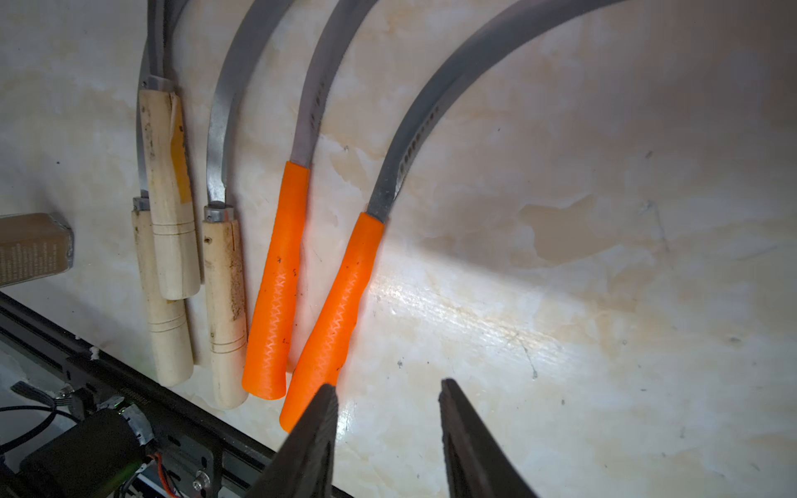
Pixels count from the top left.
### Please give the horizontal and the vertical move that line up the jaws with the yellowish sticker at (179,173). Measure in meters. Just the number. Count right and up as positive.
[-0.139, 0.043]

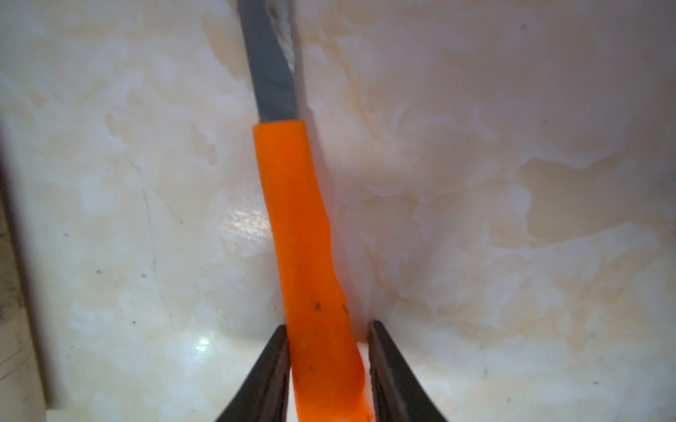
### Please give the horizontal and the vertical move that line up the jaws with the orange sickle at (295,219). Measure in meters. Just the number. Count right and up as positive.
[-0.012, 0.050]

